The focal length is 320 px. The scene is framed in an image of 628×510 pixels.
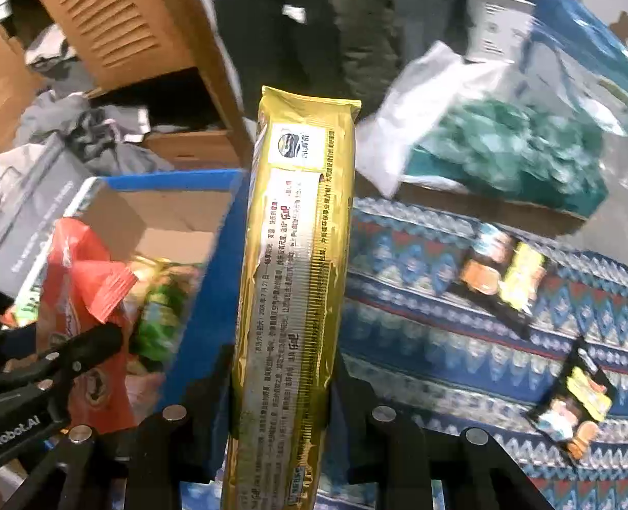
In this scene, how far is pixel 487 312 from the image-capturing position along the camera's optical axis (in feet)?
0.92

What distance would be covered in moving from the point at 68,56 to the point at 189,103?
47.4cm

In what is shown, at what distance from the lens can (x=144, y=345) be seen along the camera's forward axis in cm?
27.2

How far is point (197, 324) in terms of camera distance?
22.2 cm

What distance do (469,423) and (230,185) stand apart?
0.32m

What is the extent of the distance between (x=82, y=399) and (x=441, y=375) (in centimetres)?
28.2

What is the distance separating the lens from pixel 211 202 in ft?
1.07

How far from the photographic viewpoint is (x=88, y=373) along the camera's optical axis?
13.2cm

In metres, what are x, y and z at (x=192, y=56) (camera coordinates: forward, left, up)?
(0.560, 0.252, 0.444)

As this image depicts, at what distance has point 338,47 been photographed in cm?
40.6

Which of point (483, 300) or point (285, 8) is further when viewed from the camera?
point (285, 8)

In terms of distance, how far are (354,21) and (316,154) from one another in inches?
14.87

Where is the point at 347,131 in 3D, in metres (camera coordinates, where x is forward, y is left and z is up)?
(0.107, -0.012, 0.044)

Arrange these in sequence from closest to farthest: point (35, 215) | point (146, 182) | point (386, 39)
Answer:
point (146, 182) → point (386, 39) → point (35, 215)

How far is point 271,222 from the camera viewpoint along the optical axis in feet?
0.32

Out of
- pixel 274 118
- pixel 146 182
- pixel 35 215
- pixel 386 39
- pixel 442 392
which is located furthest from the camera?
pixel 35 215

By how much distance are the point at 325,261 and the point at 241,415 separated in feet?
0.18

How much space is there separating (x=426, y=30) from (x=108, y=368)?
1.710ft

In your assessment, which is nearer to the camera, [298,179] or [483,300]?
[298,179]

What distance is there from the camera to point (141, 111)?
32.96 inches

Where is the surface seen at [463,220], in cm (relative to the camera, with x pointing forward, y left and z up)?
(31.5, -16.3, 3.9)

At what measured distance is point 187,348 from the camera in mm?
211

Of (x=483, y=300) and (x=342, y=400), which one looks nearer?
(x=342, y=400)
